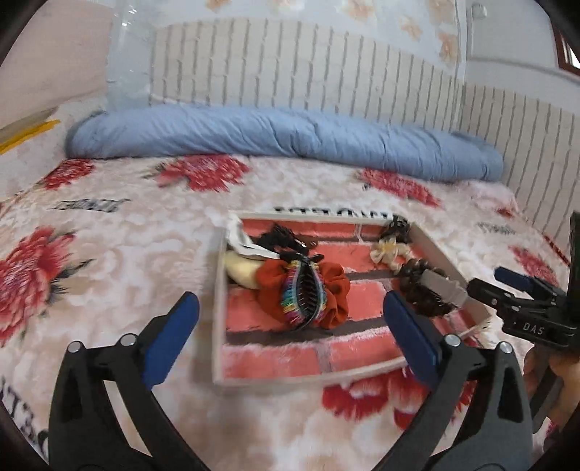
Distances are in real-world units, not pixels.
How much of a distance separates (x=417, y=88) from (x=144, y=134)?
4.514ft

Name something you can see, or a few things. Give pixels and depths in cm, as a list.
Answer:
- orange scrunchie [335,290]: 21.0 cm
- multicoloured hair clip [306,294]: 19.7 cm

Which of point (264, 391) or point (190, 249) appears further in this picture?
point (190, 249)

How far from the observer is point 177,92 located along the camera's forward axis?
2.845ft

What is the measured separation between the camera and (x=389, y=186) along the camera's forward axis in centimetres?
62.2

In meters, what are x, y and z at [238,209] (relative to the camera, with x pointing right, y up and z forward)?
(-0.092, 0.037, 0.394)

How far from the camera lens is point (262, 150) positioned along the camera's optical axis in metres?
0.679

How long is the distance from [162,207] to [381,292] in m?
0.391

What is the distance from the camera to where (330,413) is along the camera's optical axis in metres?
0.139

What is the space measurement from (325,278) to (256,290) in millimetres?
81

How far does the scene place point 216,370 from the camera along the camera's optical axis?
131mm

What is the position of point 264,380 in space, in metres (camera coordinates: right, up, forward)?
(-0.018, -0.106, 0.132)

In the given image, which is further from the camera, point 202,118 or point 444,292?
point 202,118

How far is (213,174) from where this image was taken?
20.64 inches

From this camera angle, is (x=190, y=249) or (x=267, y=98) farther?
(x=267, y=98)

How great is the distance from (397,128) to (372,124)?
122mm

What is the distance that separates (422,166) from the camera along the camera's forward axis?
0.730m

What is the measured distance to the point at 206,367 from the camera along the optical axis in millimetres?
159
